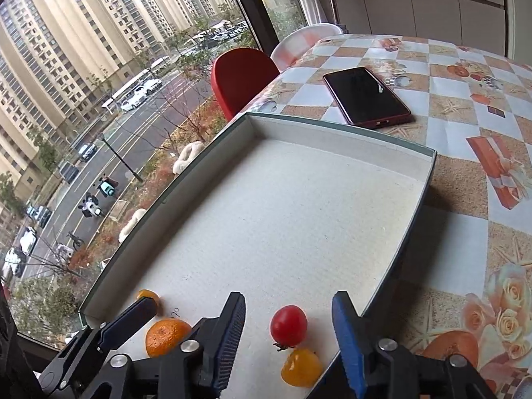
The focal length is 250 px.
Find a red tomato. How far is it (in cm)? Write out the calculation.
Position in the image: (288, 322)
Endpoints: (271, 335), (306, 318)
Apparent size = sqrt((306 - 271)^2 + (335 - 318)^2) = 39 px
Physical size: about 2.2 cm
Depth = focal length * physical size / apparent size = 250 * 2.2 / 39 = 14.1 cm
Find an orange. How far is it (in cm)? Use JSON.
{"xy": [167, 333], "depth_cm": 14.0}
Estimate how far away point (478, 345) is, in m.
0.109
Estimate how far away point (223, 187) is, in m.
0.246
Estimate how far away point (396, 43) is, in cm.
36.3
